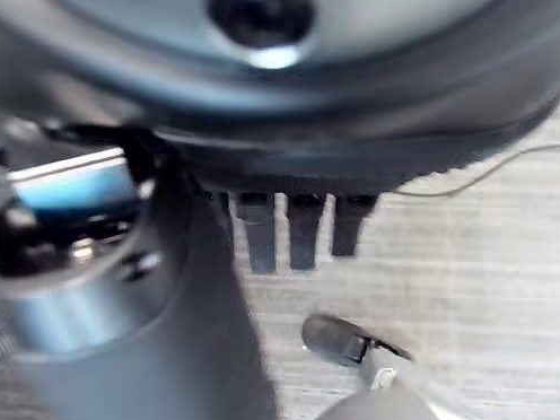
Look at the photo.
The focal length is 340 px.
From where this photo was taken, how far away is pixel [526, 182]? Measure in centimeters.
Its depth is about 60.3 centimeters.
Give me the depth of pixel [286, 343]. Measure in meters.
0.602 meters, roughly.
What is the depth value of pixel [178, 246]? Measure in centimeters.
Depth: 5.8 centimeters.
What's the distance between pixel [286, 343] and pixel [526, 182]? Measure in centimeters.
Somewhere around 53.1 centimeters.
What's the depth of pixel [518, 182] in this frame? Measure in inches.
Estimated at 23.8 inches.
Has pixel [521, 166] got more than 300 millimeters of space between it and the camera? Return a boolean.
True
